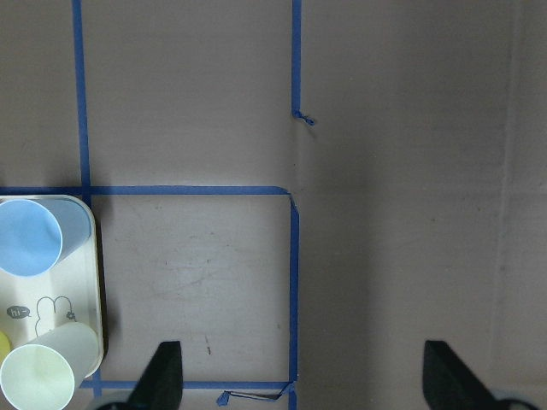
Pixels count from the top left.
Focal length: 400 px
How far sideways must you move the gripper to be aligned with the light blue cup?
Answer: 282 mm left.
